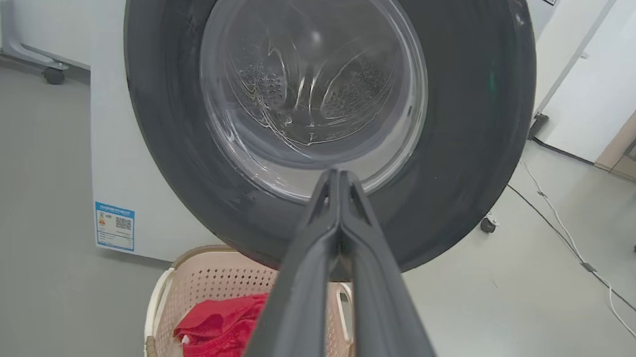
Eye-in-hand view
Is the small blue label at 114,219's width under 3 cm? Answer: No.
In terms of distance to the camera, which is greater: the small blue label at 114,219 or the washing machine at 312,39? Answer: The small blue label.
